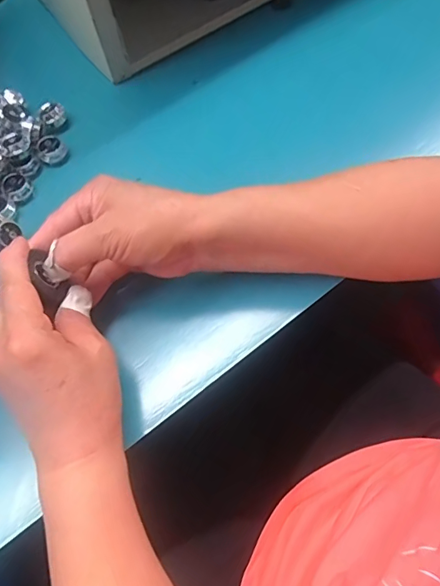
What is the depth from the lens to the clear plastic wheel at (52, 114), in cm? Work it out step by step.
Opposite edges: (38, 115), (66, 115)
Actual size across the line of sight ≈ 2.6 cm
Size in the image = 66 - 38 = 28 px
Focal length ≈ 470 px
Distance from the camera = focal length × actual size / size in the image = 470 × 2.6 / 28 = 43.6 cm
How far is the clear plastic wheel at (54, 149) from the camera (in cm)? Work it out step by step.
Opposite edges: (35, 150), (68, 150)
Actual size across the line of sight ≈ 2.9 cm
Size in the image = 68 - 35 = 33 px
Distance from the camera = focal length × actual size / size in the image = 470 × 2.9 / 33 = 41.3 cm
